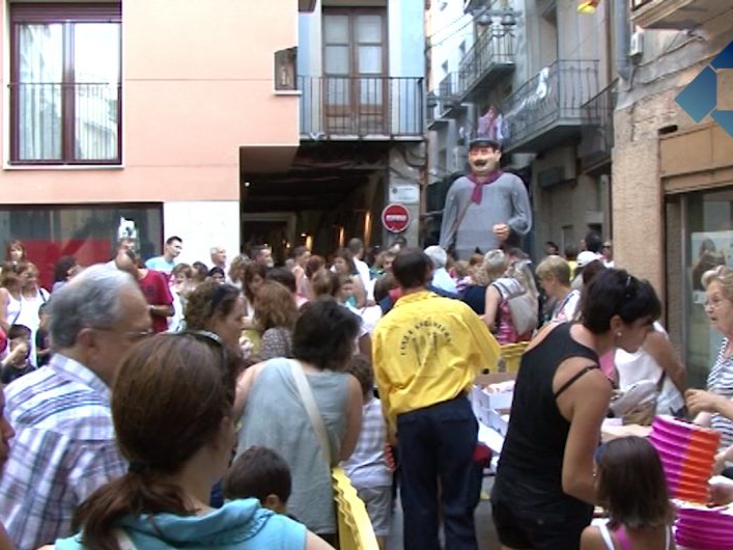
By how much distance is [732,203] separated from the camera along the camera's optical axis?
34.6 feet

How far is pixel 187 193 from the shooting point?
15918 mm

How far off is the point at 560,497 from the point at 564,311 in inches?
146

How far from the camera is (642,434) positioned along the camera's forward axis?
5.10 metres

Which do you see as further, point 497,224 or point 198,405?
point 497,224

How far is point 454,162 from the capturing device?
93.7 ft

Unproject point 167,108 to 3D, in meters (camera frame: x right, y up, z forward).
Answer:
(-3.09, 2.58, 15.80)

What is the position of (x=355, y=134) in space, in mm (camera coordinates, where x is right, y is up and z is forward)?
(-235, 2891, 20938)

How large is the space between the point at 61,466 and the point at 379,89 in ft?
64.2

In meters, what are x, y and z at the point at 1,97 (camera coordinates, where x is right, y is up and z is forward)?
(-5.57, 2.72, 15.55)

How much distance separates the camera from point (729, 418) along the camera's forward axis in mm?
4283

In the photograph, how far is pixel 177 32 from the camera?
15754 millimetres

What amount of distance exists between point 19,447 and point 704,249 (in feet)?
31.3

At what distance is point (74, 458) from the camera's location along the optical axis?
8.69 ft

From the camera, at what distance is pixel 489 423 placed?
6.68 m

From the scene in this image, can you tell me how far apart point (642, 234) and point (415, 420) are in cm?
723

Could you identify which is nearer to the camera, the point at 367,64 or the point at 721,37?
the point at 721,37

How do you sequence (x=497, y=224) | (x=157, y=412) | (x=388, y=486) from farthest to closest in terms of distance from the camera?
(x=497, y=224) > (x=388, y=486) > (x=157, y=412)

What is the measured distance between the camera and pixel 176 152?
15856 millimetres

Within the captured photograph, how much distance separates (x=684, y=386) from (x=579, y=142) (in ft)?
46.7

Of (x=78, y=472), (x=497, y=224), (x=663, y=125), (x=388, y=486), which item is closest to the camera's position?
(x=78, y=472)

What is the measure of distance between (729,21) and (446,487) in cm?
636

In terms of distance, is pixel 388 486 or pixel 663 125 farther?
pixel 663 125
